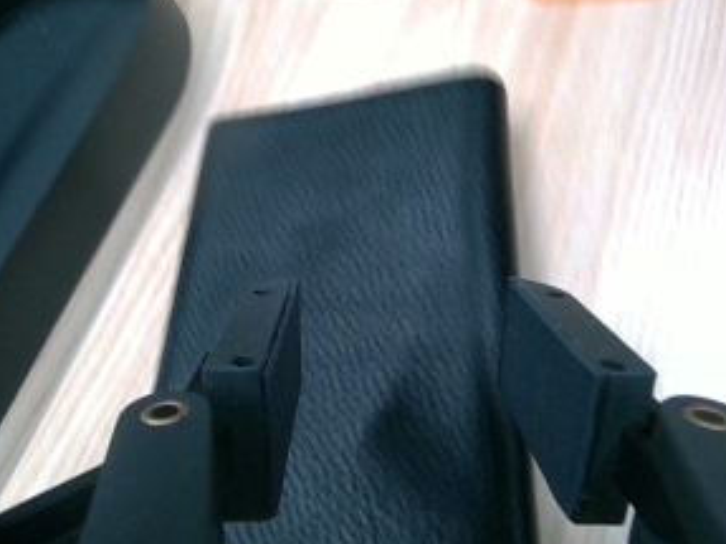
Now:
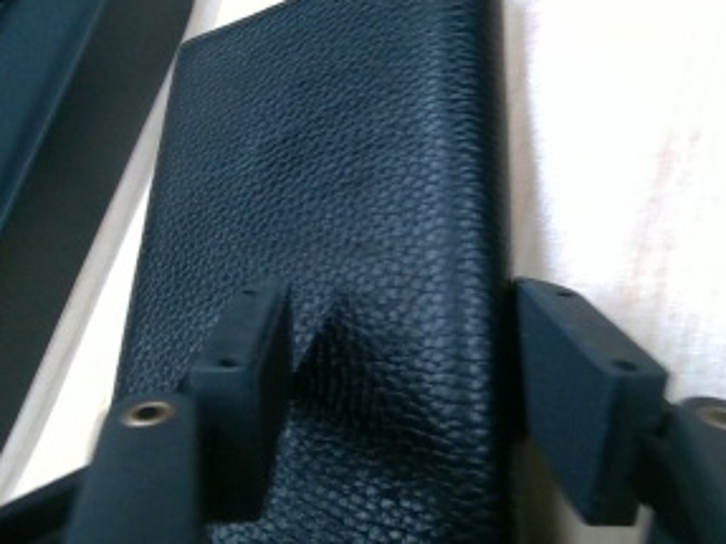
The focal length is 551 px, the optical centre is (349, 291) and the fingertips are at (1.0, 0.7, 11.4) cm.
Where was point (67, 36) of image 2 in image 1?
[47, 85]
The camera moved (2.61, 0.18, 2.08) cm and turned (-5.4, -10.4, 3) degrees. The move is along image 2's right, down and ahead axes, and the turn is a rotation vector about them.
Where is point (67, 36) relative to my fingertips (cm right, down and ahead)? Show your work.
In image 1: (47, 85)
Lens distortion: small
Without the rotation = (47, 85) rotated by (5.4, 10.4, -3) degrees = (147, 56)
Shift in x = 147 - 67 = 80 px
Pixels from centre = 147 - 349 = -202 px
Depth = (focal length × move right - pixels from centre × move ahead) / shift = (551 × 2.61 - (-202) × 2.08) / 80 = (1438.11 - (-420.16)) / 80 = 1858.27 / 80 = 23.2 cm
Right of the camera ≈ -12.0 cm
Down from the camera ≈ -10.9 cm
From the fingertips = (right, down, depth) - fingertips = (-12.0, -10.9, 23.2) - (1.0, 0.7, 11.4) = (-13.0, -11.6, 11.8) cm
Is that point where the fingertips would close? no
